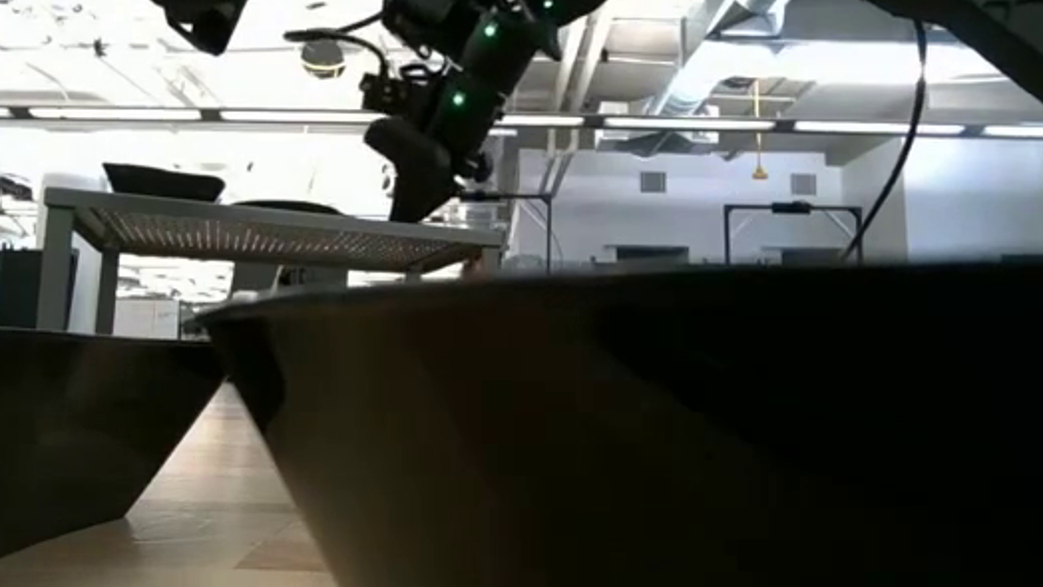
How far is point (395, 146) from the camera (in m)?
0.48
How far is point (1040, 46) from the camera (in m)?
0.40
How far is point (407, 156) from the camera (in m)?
0.48
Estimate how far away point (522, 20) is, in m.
0.52
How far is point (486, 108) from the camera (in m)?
0.53
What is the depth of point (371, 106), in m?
0.55
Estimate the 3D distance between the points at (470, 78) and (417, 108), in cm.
5.1
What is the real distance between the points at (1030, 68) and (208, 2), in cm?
49.3
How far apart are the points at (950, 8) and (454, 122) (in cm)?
35.2
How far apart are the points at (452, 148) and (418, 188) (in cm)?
4.8
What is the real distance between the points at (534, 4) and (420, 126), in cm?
13.3
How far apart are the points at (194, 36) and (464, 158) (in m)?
0.23
